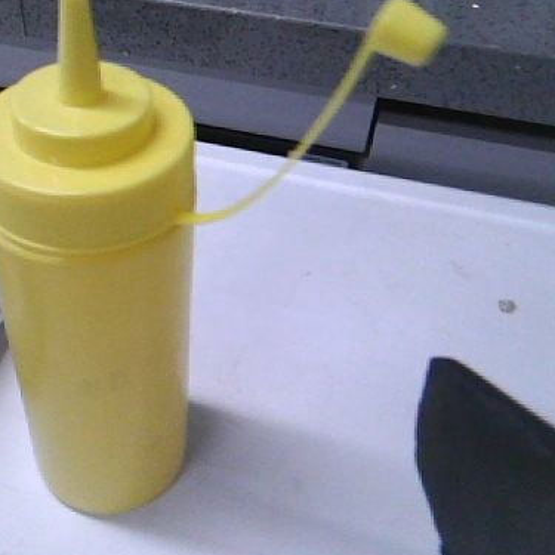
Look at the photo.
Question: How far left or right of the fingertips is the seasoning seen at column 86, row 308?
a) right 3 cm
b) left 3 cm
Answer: b) left 3 cm

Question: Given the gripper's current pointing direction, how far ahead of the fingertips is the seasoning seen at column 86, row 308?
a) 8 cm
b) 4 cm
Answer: a) 8 cm

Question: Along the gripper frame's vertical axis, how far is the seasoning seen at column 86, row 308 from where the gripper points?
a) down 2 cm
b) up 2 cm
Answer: a) down 2 cm

